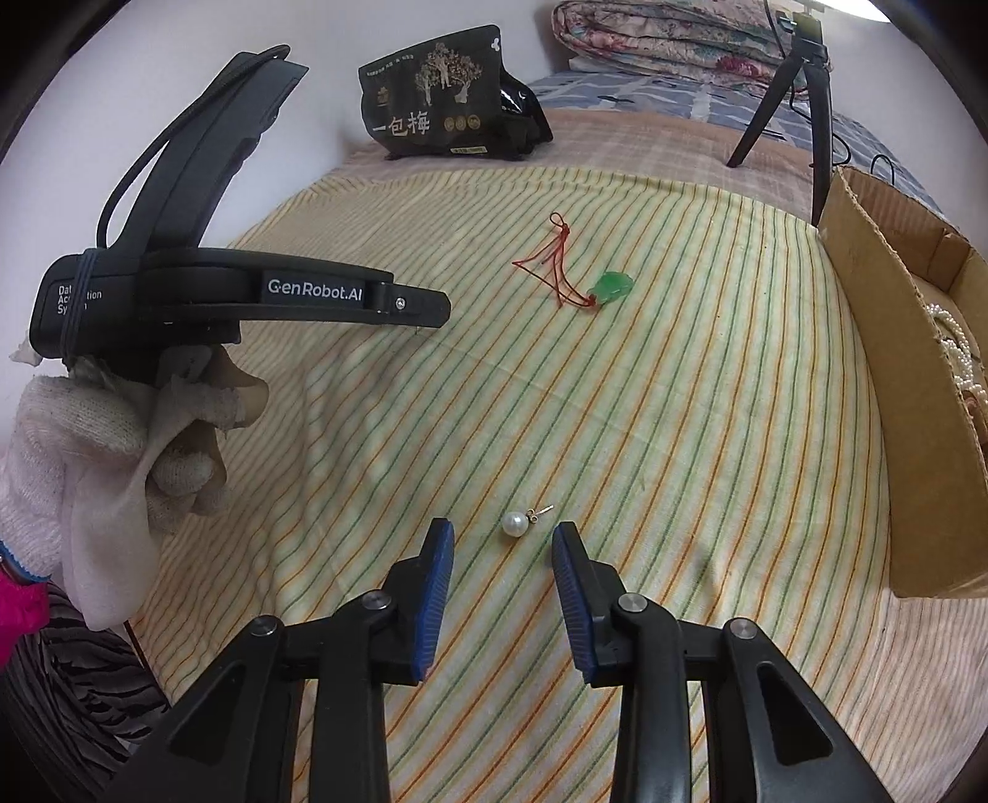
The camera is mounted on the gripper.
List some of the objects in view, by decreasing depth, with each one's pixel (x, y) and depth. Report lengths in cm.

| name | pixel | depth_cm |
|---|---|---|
| green jade pendant | [611, 286] | 18.0 |
| pearl earring | [515, 524] | 12.8 |

